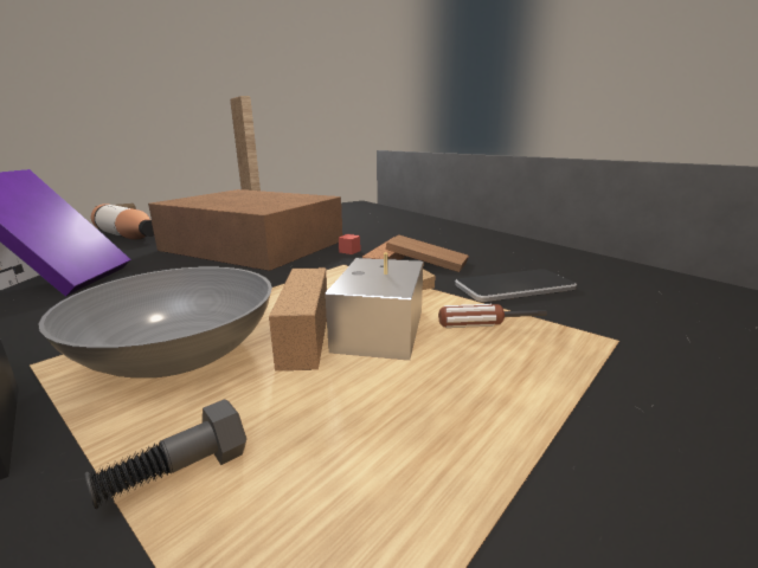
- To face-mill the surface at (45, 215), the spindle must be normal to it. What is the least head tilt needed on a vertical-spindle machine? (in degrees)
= 49
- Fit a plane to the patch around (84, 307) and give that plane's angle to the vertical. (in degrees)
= 23
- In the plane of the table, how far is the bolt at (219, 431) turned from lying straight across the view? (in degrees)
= 40
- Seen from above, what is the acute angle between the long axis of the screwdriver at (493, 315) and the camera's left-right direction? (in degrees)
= 4
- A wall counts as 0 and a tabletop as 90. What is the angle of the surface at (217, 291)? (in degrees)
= 34
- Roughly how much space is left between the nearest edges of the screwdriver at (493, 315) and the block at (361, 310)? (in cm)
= 2.0
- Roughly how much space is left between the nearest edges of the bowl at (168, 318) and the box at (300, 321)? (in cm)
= 0.7
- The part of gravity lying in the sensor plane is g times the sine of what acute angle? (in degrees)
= 70
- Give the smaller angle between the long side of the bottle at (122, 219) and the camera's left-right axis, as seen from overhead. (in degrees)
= 36
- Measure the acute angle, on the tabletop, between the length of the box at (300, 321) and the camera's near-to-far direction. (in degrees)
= 3
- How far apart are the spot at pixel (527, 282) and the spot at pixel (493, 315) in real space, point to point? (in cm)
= 13.7
